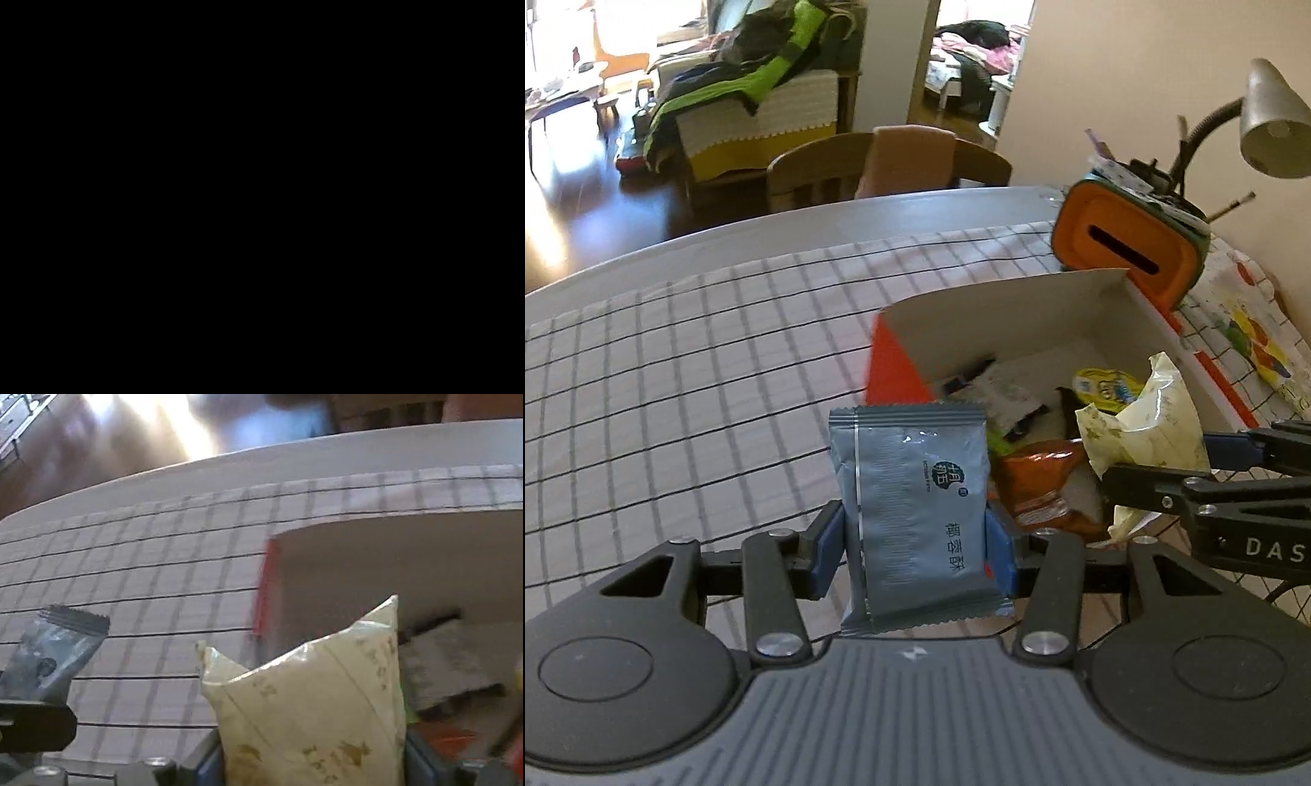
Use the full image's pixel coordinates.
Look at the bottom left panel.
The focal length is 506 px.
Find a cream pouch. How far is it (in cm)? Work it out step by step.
Location: (311, 725)
Endpoints: (217, 723), (405, 708)
Apparent span = sqrt((405 - 217)^2 + (723 - 708)^2) = 189 px
Actual span ≈ 4.8 cm
Depth = focal length * actual span / apparent span = 506 * 4.8 / 189 = 12.9 cm
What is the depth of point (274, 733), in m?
0.123
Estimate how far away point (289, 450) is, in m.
0.611
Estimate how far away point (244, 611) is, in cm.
44.3
